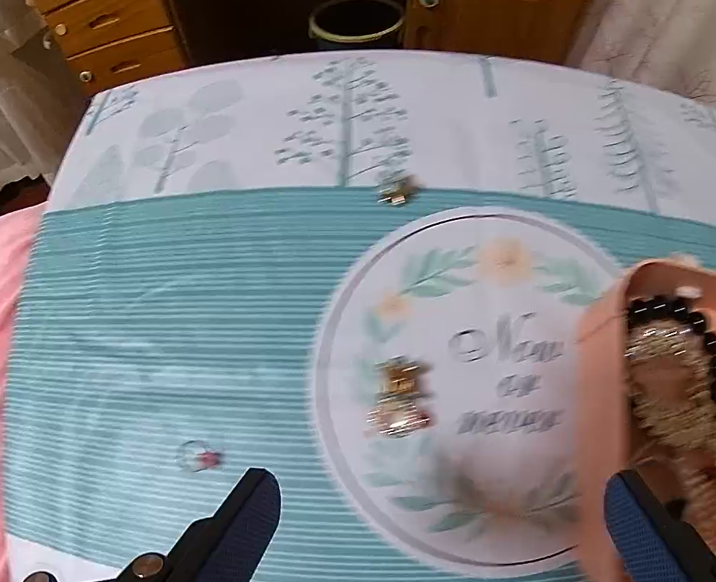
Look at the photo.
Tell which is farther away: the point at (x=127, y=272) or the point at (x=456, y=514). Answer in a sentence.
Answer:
The more distant is the point at (x=127, y=272).
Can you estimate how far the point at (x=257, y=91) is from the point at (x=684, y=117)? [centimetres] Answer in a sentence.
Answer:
I'd say 35.2 cm.
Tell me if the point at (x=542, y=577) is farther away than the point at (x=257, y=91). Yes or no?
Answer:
no
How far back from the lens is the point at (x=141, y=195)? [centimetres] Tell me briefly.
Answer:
Somewhere near 27.9 cm.
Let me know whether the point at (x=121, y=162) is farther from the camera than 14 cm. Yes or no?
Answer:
yes
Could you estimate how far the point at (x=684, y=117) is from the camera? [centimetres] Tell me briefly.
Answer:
Close to 29.0 cm.
